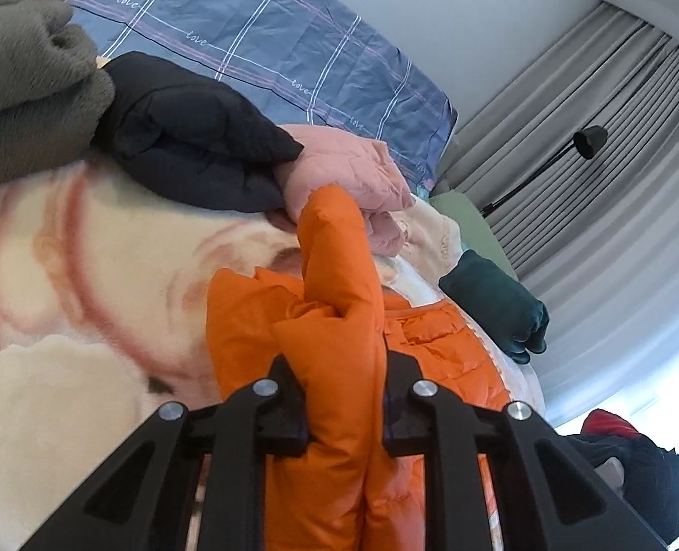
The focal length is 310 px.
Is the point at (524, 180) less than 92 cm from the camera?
nope
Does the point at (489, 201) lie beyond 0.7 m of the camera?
yep
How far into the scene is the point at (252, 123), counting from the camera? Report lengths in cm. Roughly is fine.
approx. 31 cm
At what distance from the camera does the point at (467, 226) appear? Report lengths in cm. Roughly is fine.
approx. 126 cm
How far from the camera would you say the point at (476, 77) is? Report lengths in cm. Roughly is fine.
approx. 129 cm
